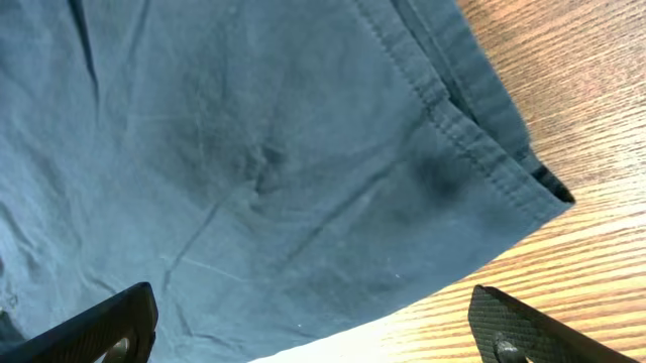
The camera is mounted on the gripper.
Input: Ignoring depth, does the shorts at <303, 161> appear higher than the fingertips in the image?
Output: yes
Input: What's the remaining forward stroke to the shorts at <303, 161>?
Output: roughly 8.2 centimetres
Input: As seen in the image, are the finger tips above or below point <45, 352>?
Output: above
